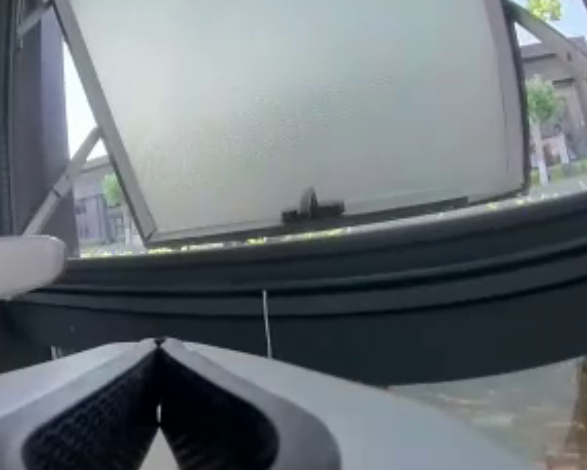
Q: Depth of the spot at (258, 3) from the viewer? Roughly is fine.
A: ~47 cm
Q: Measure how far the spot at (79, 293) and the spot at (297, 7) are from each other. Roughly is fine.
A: ~56 cm
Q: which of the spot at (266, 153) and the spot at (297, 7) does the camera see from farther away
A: The spot at (266, 153)
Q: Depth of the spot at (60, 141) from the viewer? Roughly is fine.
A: ~48 cm
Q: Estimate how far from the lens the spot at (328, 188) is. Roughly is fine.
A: ~61 cm
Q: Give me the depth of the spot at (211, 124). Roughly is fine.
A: ~58 cm
